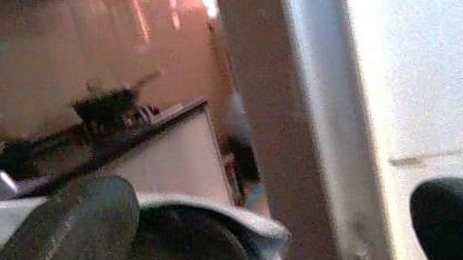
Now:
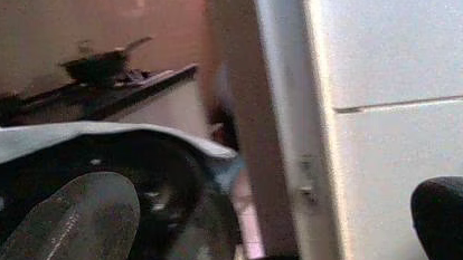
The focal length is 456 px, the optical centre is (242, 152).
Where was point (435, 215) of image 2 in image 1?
on the gripper
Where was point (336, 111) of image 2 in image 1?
[393, 163]
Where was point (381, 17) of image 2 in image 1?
[444, 56]
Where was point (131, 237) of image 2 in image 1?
on the gripper
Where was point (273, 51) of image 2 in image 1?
[317, 100]
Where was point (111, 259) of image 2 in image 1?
on the gripper
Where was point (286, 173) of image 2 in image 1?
[336, 235]
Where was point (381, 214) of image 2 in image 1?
out of view
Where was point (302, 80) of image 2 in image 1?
[352, 132]
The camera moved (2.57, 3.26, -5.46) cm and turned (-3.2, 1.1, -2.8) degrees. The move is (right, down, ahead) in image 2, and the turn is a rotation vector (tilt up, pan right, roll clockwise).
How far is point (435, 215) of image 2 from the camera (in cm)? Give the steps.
Same point in image 1: it moves with the camera, so can't triangulate
Depth by eye ≈ 9.4 cm
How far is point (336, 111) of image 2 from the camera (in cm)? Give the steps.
Same point in image 1: (393, 163)
Lens distortion: small
Corrected for the turn = (393, 163) rotated by (3.2, -1.1, 2.8) degrees = (383, 145)
Parallax in x = 383 - 336 = 47 px
Pixels from centre = 383 - 242 = 141 px
Depth = (focal length * move right - pixels from centre * move ahead) / parallax = (456 * 2.57 - 141 * (-5.46)) / 47 = (1171.92 - (-769.86)) / 47 = 1941.78 / 47 = 41.3 cm
